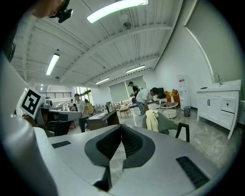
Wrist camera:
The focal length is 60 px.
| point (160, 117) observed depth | 58.2 cm |
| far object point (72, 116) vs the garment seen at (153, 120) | the garment seen at (153, 120) |
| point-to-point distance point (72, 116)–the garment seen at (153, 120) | 67.6 cm |
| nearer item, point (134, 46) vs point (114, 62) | point (134, 46) |
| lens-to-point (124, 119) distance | 258.0 cm |
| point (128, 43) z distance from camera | 164.5 cm |
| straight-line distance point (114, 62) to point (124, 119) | 281.7 cm |
